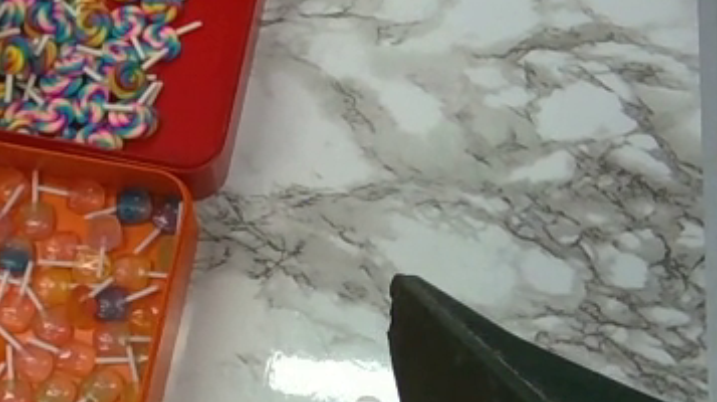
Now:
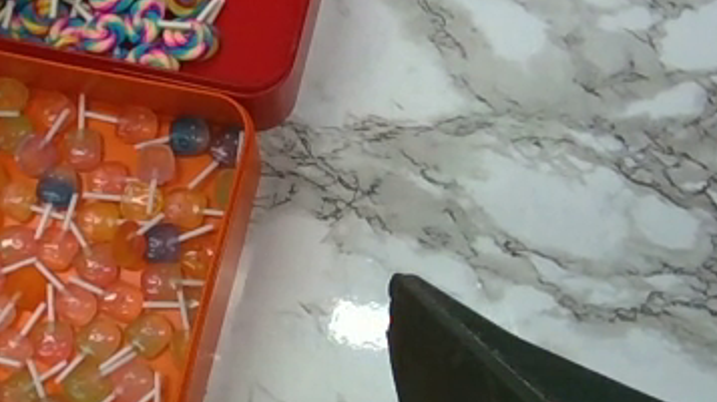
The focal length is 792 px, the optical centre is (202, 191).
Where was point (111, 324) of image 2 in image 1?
[66, 380]
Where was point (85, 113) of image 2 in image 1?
[38, 187]
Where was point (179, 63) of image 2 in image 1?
[123, 141]
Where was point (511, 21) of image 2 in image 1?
[411, 100]
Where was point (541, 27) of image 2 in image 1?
[437, 105]
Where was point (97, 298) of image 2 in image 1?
[53, 356]
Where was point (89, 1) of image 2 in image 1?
[40, 86]
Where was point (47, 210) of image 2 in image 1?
[4, 276]
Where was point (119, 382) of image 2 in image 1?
out of view
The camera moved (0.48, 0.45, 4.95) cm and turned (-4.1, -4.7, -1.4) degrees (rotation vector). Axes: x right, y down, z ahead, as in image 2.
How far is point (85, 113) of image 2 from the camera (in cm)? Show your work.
In image 1: (38, 187)
Lens distortion: small
With the camera's turn undone = (38, 187) rotated by (4.1, 4.7, 1.4) degrees = (105, 127)
Disparity in x = 105 - 85 = 20 px
Pixels from centre = 105 - 202 = -97 px
Depth = (focal length * move right - pixels from centre * move ahead) / disparity = (792 * 0.48 - (-97) * 4.95) / 20 = (380.16 - (-480.15)) / 20 = 860.31 / 20 = 43.0 cm
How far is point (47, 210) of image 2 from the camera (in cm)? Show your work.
In image 1: (4, 276)
Lens distortion: small
With the camera's turn undone = (4, 276) rotated by (4.1, 4.7, 1.4) degrees = (71, 214)
Disparity in x = 71 - 47 = 24 px
Pixels from centre = 71 - 202 = -131 px
Depth = (focal length * move right - pixels from centre * move ahead) / disparity = (792 * 0.48 - (-131) * 4.95) / 24 = (380.16 - (-648.45)) / 24 = 1028.61 / 24 = 42.9 cm
